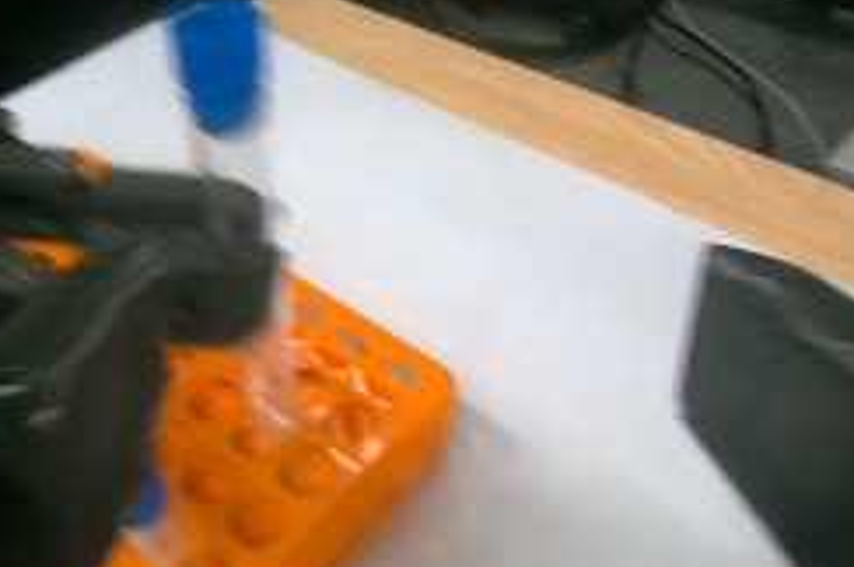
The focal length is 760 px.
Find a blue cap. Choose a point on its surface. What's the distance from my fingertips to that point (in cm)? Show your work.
Where the fingertips would meet: at (409, 295), depth ≈ 11.2 cm
Blue cap: at (211, 19), depth ≈ 12.2 cm
Ahead = object depth - fingertip depth = 12.2 - 11.2 = 1.0 cm
Right of the fingertips ≈ -3.1 cm
Down from the fingertips ≈ -4.4 cm
Distance = √(ahead² + right² + down²) = √(1.0² + (-3.1)² + (-4.4)²) = 5.5 cm
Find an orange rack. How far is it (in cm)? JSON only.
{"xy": [281, 502], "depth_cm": 23.8}
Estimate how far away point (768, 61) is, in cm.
159.8
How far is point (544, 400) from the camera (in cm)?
31.4
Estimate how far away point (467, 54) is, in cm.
55.0
